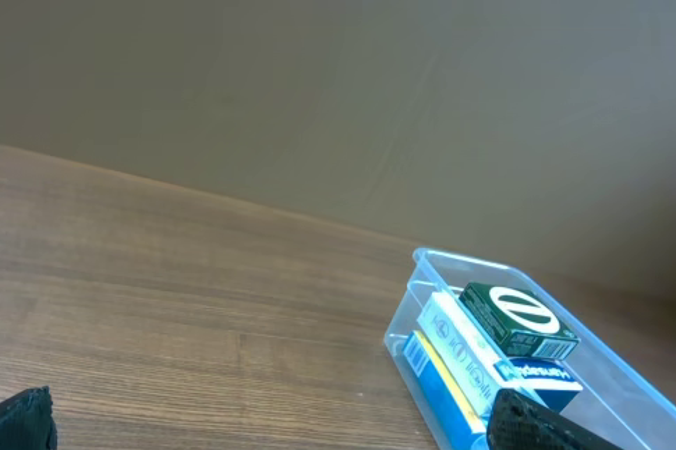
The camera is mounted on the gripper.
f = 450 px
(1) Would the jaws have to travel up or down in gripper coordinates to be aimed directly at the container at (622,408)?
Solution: Down.
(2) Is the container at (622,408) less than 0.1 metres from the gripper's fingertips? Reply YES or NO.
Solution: NO.
